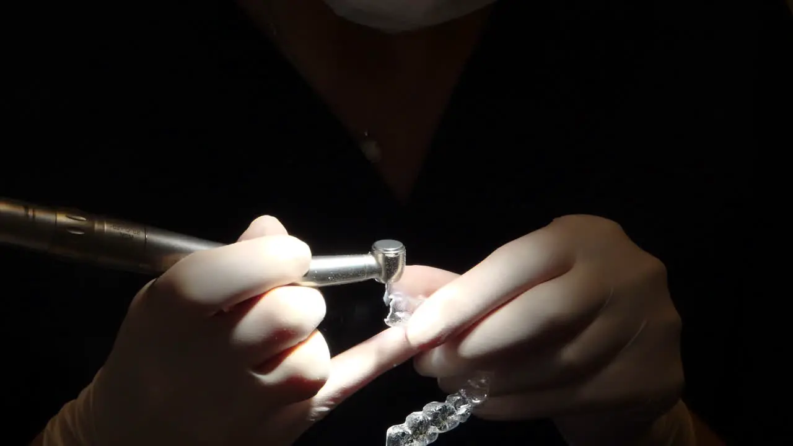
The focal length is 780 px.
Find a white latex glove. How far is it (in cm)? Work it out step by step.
Position in the image: (560, 332)
Edge pixels: (396, 284), (682, 370)
Apparent size = sqrt((682 - 396)^2 + (370 - 284)^2) = 299 px
Physical size: about 10.6 cm
Distance from the camera = focal length * physical size / apparent size = 780 * 10.6 / 299 = 27.7 cm
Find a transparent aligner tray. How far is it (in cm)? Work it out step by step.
Position in the image: (430, 411)
Edge pixels: (404, 293), (443, 432)
Apparent size = sqrt((443 - 404)^2 + (432 - 293)^2) = 144 px
Physical size: about 5.2 cm
Distance from the camera = focal length * physical size / apparent size = 780 * 5.2 / 144 = 28.2 cm
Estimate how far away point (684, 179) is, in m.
0.35
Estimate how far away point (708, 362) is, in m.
0.38
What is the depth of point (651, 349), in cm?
28.5
